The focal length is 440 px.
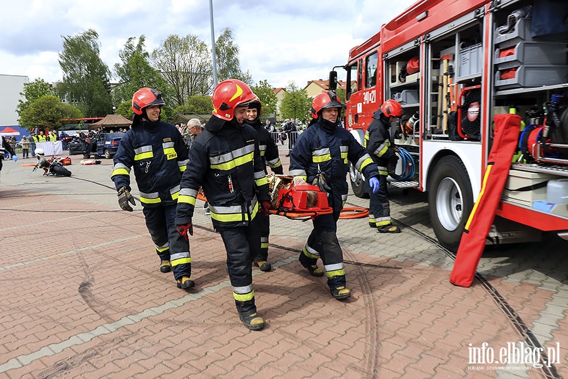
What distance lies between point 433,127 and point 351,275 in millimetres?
2555

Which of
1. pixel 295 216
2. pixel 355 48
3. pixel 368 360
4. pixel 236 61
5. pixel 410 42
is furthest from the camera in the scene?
pixel 236 61

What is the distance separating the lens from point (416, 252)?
558cm

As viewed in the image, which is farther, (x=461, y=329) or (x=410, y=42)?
(x=410, y=42)

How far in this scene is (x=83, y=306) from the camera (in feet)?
14.1

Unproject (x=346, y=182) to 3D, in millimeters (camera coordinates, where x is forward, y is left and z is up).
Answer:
(4477, -637, 68)

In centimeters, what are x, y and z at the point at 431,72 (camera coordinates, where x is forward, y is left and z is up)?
(599, -202, 160)

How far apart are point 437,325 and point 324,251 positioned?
120cm

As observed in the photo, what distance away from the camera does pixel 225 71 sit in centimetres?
4866

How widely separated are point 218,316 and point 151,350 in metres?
0.72

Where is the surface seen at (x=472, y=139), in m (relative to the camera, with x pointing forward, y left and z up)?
(5.04, -2.17, 0.58)

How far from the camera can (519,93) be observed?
4.43 metres

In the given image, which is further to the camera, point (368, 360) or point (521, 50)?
point (521, 50)

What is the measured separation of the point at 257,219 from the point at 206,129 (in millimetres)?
986

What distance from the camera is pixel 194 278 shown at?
16.2ft

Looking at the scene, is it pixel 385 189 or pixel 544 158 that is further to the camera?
pixel 385 189

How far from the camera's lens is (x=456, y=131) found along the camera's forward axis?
539 cm

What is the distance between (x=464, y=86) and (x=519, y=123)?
143cm

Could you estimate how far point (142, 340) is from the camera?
3541 mm

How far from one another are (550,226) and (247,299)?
2722 millimetres

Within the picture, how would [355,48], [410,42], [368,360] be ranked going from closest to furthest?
[368,360] → [410,42] → [355,48]

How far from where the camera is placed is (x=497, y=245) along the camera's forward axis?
18.2ft

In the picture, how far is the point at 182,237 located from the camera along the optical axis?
472 centimetres
